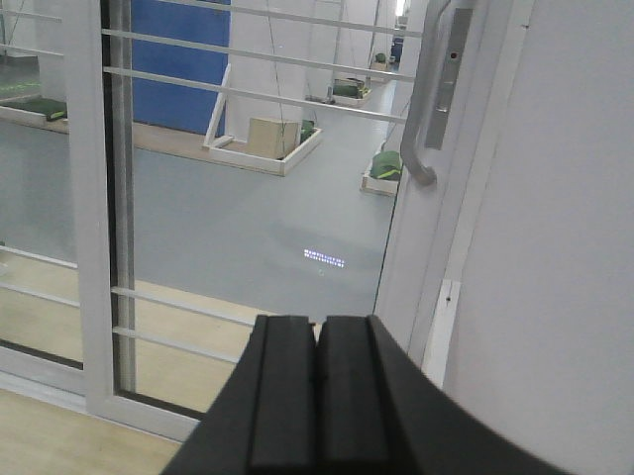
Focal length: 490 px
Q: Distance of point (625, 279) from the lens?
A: 808 millimeters.
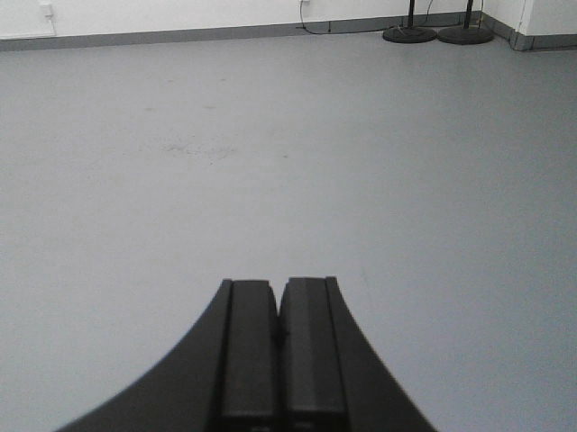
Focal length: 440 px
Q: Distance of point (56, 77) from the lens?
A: 2898 millimeters.
